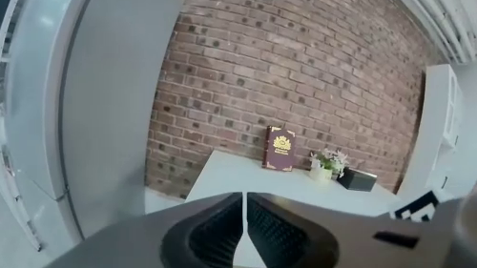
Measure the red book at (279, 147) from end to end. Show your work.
Real span ~ 21.0 cm
Opposite edges: (277, 169), (282, 129)
Span in pixels = sqrt((282 - 277)**2 + (169 - 129)**2) = 40 px
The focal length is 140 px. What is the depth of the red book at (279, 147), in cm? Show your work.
Distance from the camera = focal length * real span / span in pixels = 140 * 21.0 / 40 = 73.5 cm
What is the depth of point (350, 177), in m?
0.638
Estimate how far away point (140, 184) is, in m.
0.696
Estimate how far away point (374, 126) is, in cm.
82.9
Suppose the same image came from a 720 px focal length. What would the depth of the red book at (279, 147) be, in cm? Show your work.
Distance from the camera = focal length * real span / span in pixels = 720 * 21.0 / 40 = 378.0 cm
